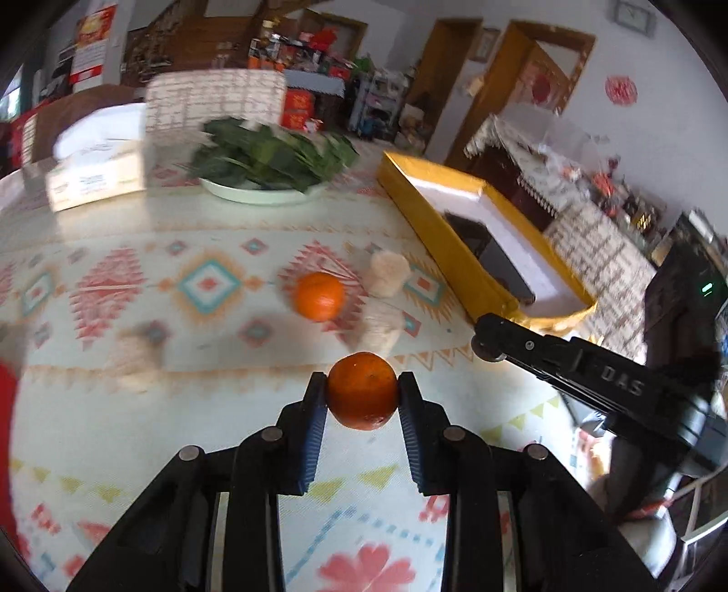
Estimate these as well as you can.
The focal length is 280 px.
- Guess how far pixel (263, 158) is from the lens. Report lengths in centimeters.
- 24 cm
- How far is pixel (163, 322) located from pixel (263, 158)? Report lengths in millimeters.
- 190 mm
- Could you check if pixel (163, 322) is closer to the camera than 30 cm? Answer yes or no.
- yes
